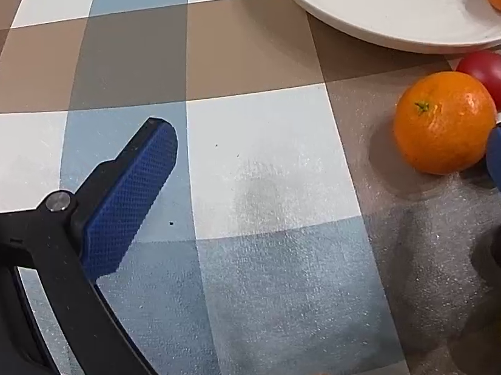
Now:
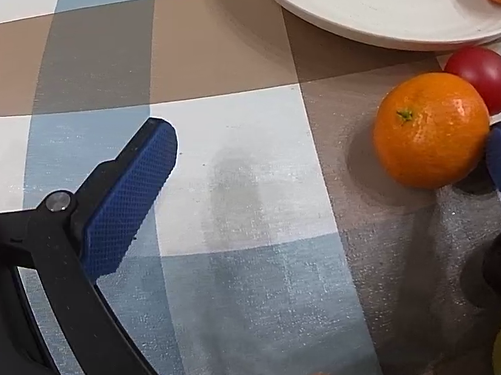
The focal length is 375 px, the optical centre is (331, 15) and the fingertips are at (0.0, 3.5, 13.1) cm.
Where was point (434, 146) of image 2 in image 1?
[446, 134]
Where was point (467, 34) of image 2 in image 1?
[476, 39]
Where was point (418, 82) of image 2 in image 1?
[433, 79]
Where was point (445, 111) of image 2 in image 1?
[457, 103]
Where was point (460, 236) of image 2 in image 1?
[471, 220]
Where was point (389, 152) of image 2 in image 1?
[407, 140]
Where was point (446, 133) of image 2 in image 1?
[457, 122]
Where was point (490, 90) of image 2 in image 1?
[497, 88]
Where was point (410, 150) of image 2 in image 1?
[425, 137]
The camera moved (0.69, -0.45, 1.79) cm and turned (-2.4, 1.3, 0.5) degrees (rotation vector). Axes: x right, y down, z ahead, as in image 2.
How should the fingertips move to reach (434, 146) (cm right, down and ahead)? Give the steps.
Match in image 1: (446, 134)
Lens distortion: large, but it mostly cancels out here
Corrected for the turn = (446, 134) rotated by (2.4, -1.3, -0.5) degrees = (436, 115)
Shift in y = 115 - 146 = -31 px
Pixels from centre = 115 - 15 = 100 px
Depth = (focal length * move down - pixels from centre * move ahead) / shift = (375 * (-0.45) - 100 * 1.79) / (-31) = (-168.75 - 179) / (-31) = -347.75 / (-31) = 11.2 cm
Right of the camera: about 3.3 cm
Down from the camera: about 4.2 cm
Offset = (right, down, depth) - fingertips = (3.3, 4.2, 11.2) - (0.0, 3.5, 13.1) = (3.3, 0.7, -1.9) cm
If I closed now, would that point be between the fingertips? maybe
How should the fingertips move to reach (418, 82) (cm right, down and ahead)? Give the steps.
Match in image 1: (433, 79)
Lens distortion: small
Corrected for the turn = (433, 79) rotated by (2.4, -1.3, -0.5) degrees = (424, 62)
Shift in y = 62 - 82 = -20 px
Pixels from centre = 62 - 15 = 47 px
Depth = (focal length * move down - pixels from centre * move ahead) / shift = (375 * (-0.45) - 47 * 1.79) / (-20) = (-168.75 - 84.13) / (-20) = -252.88 / (-20) = 12.6 cm
Right of the camera: about 3.1 cm
Down from the camera: about 2.3 cm
Offset = (right, down, depth) - fingertips = (3.1, 2.3, 12.6) - (0.0, 3.5, 13.1) = (3.1, -1.2, -0.5) cm
If I closed now, would that point be between the fingertips? maybe
